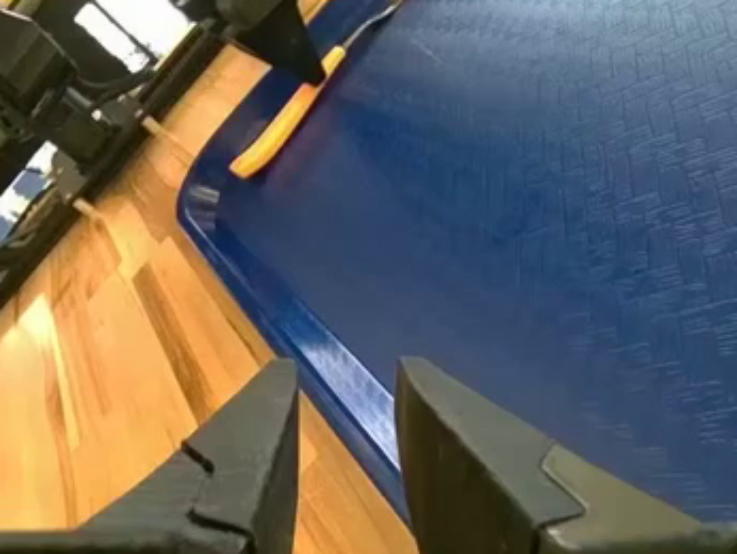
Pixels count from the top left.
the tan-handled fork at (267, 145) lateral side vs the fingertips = left
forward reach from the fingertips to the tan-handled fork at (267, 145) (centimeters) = 36
